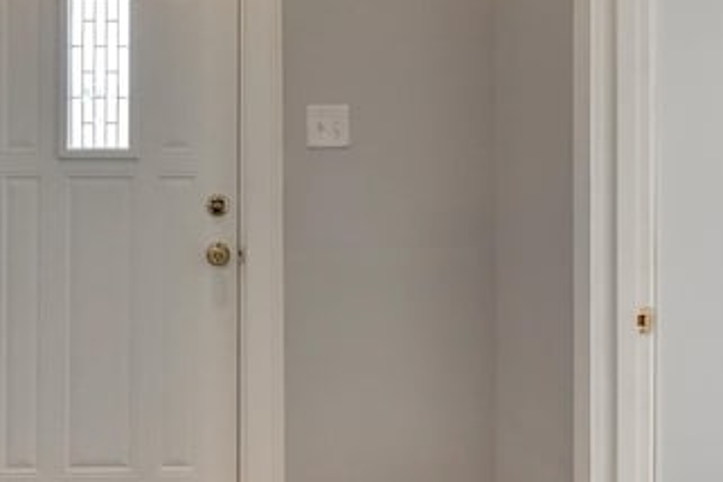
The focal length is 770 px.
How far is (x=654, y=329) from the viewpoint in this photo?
1.76 m

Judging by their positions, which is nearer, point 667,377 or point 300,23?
point 300,23

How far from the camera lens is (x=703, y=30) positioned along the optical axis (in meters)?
2.36

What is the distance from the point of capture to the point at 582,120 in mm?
1736

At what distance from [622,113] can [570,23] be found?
0.25m

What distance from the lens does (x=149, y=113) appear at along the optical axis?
2.07 m

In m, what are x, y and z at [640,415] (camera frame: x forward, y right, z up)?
(1.77, 0.56, -0.35)

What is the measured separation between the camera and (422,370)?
89.8 inches

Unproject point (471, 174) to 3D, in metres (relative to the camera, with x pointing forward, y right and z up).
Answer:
(2.25, 0.30, 0.19)

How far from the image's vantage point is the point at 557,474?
196 cm

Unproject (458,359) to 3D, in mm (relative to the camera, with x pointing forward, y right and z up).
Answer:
(2297, 258, -324)

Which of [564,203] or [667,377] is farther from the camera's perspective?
[667,377]

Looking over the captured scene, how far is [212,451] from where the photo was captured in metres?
2.22

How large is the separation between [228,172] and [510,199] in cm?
77

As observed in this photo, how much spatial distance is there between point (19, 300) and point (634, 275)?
1545 mm

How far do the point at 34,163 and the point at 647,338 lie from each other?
5.13 feet

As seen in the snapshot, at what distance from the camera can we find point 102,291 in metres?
2.10

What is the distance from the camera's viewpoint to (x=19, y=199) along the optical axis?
6.66 feet

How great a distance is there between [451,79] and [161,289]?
101 cm

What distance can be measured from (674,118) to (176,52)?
145 centimetres

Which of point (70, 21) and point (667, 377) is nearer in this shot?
point (70, 21)
